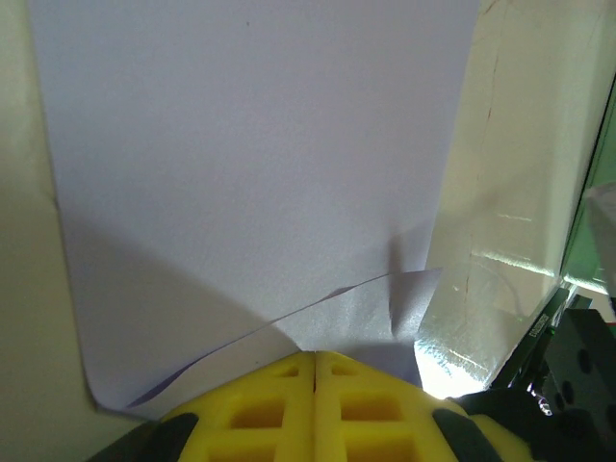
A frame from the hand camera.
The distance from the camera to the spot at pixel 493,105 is 132 mm.
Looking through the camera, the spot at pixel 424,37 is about 90 mm away.
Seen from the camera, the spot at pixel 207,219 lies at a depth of 61 mm.
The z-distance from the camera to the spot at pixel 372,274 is 103 mm.
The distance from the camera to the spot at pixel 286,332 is 83 mm.
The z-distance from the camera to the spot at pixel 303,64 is 66 mm.
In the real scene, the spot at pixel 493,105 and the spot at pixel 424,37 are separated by 56 mm, point to point.
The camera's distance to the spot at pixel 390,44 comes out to 81 mm.
